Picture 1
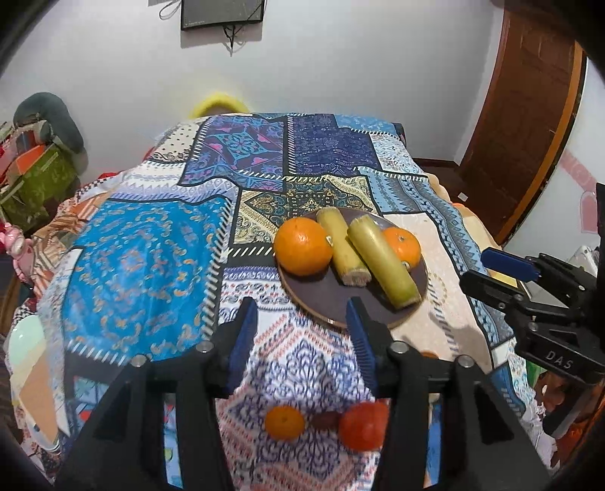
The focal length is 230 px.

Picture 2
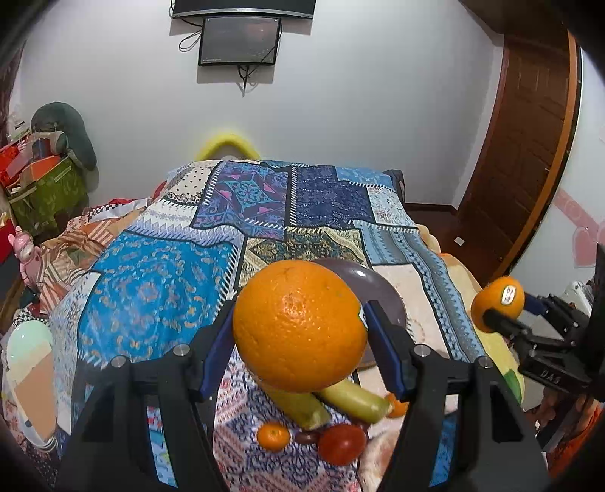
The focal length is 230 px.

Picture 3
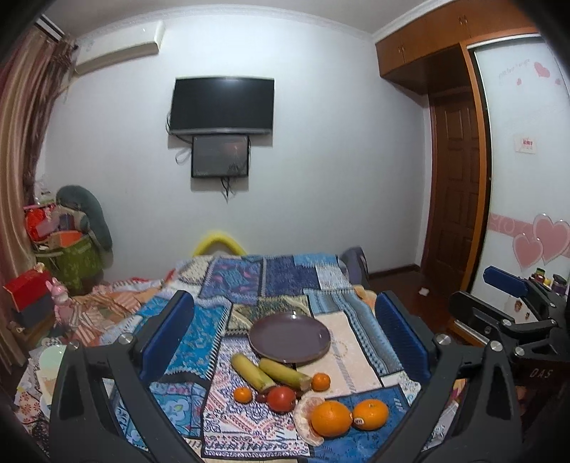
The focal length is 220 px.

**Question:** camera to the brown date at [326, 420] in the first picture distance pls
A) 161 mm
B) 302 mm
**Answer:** A

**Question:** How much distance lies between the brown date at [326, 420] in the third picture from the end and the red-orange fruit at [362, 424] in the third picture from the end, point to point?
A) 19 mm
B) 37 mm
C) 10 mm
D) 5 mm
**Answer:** B

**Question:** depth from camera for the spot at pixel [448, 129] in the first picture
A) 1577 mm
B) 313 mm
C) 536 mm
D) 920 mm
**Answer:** A

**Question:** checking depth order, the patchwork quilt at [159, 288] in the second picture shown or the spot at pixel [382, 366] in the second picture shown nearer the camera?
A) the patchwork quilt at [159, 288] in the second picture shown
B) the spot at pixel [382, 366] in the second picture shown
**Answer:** B

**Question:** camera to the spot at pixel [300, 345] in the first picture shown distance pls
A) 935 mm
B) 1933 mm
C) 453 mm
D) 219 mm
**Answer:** D

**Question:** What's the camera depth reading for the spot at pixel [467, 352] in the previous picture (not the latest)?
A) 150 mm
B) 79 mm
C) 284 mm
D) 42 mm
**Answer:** C

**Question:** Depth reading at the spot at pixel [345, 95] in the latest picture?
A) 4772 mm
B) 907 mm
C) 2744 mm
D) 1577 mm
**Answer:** D

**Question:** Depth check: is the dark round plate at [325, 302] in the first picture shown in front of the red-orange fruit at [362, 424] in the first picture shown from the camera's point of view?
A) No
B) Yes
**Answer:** A

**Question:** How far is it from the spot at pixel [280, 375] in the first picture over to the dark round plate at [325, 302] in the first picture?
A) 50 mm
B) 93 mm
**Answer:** B

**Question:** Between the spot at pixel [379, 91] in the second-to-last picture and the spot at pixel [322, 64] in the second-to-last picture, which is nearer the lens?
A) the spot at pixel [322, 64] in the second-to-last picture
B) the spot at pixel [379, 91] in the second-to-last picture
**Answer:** A

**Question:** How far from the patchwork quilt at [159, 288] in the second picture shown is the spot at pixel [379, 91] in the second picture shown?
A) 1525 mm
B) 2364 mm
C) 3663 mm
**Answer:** A

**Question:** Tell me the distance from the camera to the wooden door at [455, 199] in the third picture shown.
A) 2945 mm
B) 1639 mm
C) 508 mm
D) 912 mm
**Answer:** B

